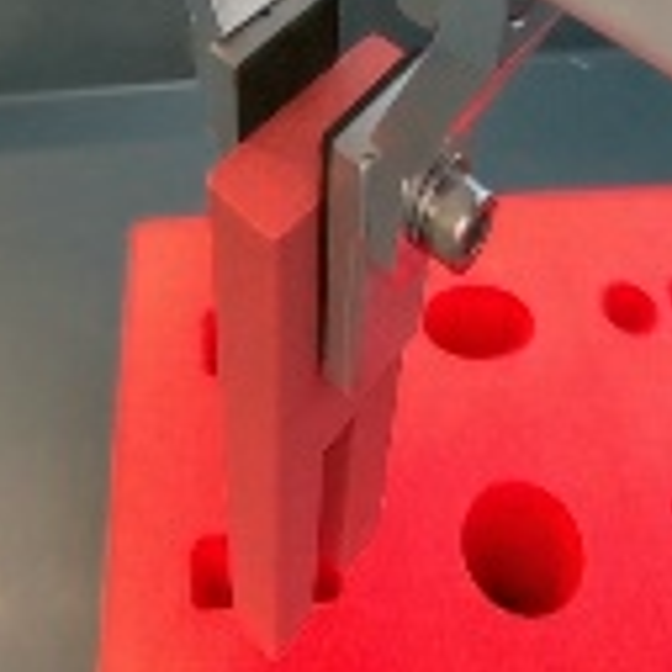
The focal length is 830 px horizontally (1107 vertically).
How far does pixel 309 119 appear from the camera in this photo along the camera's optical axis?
13.1cm

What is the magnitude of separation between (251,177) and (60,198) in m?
0.292

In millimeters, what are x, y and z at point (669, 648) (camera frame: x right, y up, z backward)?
(90, -64, -224)

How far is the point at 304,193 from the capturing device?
0.407ft

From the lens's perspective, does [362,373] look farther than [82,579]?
No

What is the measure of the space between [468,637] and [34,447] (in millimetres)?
181

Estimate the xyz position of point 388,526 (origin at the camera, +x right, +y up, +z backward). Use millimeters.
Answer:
(15, -42, -241)

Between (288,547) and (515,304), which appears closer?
(288,547)

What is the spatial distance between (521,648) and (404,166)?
13.8 cm

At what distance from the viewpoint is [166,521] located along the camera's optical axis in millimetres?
240

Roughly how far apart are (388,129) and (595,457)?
16.3 cm

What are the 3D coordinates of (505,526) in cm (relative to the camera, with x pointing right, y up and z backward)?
(5.3, -4.5, -25.9)

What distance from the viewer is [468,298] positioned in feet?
0.977

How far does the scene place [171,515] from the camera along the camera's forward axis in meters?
0.241

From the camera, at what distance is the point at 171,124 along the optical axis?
1.377 feet

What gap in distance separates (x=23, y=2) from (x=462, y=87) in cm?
35.7

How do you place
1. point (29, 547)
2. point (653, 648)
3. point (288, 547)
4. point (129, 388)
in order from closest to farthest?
point (288, 547) < point (653, 648) < point (129, 388) < point (29, 547)

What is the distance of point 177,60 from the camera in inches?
16.94

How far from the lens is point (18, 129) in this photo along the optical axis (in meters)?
0.416

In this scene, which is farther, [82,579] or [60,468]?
[60,468]

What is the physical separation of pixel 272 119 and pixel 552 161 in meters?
0.305

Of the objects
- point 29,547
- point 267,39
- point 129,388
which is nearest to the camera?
point 267,39

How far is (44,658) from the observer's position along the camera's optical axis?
26.7cm
